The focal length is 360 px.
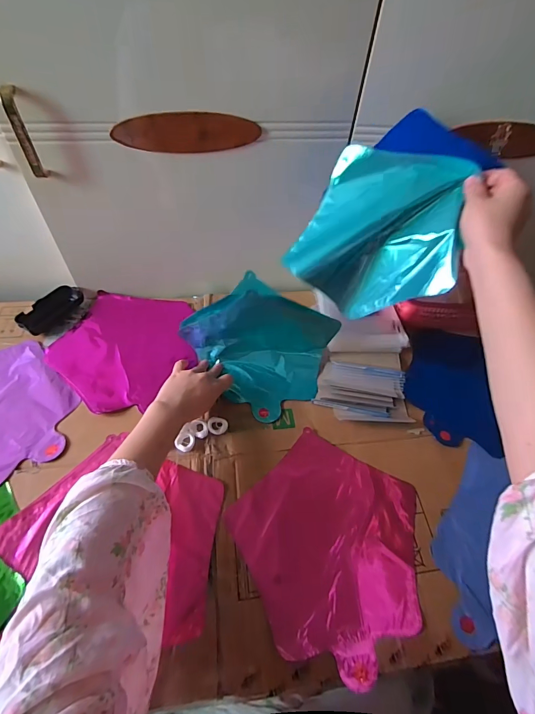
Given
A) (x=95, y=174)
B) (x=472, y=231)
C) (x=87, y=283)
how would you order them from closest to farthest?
(x=472, y=231) < (x=95, y=174) < (x=87, y=283)

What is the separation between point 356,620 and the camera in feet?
1.321

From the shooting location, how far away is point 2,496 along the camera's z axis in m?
0.450

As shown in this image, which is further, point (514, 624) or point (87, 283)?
point (87, 283)

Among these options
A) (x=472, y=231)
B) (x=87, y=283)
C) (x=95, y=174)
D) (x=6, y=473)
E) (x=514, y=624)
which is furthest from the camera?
(x=87, y=283)

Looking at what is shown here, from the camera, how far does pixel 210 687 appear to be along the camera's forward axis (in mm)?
364

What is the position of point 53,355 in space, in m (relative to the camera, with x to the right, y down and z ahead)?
(-0.352, -0.002, 0.591)

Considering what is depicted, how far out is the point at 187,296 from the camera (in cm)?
70.3

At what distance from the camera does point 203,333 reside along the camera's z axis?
1.859 ft

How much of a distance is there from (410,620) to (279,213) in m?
0.652

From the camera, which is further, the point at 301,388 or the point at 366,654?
the point at 301,388

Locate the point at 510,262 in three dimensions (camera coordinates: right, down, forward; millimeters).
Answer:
(230, -89, 340)

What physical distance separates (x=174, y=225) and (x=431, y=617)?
2.238 ft

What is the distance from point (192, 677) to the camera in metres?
0.364

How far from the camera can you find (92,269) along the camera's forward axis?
647 mm

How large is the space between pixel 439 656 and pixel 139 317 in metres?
0.638

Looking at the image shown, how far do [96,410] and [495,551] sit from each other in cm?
49.8

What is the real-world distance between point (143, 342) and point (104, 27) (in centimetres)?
46.8

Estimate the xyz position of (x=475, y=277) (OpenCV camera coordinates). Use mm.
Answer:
(217, -83, 375)

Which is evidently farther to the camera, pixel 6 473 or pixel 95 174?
pixel 95 174

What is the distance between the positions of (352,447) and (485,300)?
0.261 metres

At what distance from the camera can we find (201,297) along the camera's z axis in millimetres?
698

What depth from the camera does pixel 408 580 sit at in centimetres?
42.9
